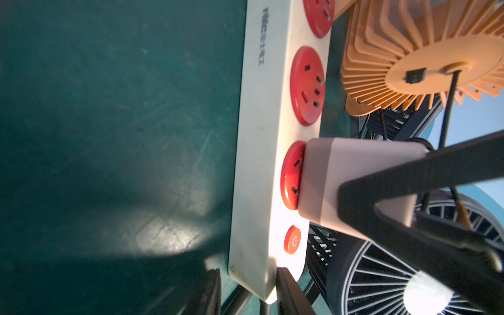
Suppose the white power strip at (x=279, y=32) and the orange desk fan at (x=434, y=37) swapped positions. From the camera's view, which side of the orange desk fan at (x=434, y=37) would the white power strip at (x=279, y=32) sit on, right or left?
right

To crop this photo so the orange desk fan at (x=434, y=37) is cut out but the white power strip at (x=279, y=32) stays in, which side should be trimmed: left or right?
right

